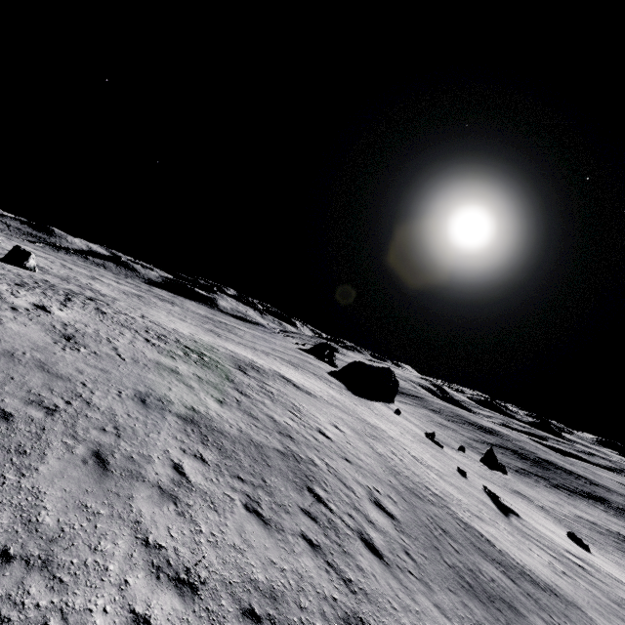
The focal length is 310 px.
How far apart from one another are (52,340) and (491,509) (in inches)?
1175

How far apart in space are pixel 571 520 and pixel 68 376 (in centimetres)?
6489

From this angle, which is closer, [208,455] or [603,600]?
[208,455]

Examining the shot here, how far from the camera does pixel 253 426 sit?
13891 mm

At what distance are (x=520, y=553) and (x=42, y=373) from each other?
910 inches

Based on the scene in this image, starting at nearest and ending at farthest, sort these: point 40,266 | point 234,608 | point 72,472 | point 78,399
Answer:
point 234,608 → point 72,472 → point 78,399 → point 40,266

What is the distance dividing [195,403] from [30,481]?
24.1 feet

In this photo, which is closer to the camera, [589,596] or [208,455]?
[208,455]

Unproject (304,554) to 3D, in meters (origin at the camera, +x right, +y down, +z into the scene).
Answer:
(-0.21, 6.18, 7.99)

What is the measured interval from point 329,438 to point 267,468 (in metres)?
7.12

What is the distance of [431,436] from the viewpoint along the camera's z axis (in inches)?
2044

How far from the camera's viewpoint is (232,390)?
17750 millimetres

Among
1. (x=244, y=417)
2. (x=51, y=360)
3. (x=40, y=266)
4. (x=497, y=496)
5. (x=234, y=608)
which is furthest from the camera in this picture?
(x=40, y=266)

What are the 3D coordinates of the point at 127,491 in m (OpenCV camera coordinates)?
(-4.03, 3.90, 6.80)

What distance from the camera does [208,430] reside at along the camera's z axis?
1141 cm

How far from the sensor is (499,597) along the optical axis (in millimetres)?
11078

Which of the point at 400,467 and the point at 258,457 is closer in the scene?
the point at 258,457

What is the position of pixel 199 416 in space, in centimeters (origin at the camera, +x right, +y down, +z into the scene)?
(-437, 403, 1211)

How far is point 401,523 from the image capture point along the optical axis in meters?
12.4

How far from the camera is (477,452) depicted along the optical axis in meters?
66.6

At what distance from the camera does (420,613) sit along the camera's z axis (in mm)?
8281

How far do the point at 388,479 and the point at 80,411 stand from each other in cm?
1390

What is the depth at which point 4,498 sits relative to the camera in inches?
212
